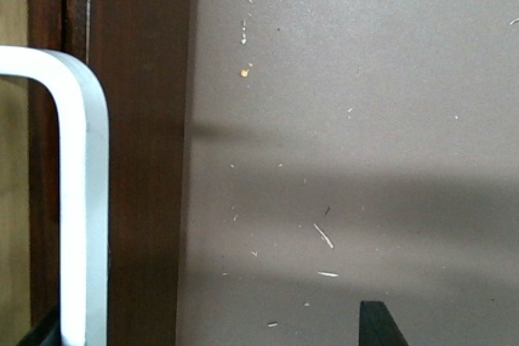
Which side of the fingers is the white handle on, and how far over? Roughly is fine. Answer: Left: 3 centimeters
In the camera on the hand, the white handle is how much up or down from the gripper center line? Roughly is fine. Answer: Up: 8 centimeters
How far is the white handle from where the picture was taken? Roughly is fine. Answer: ~11 centimeters
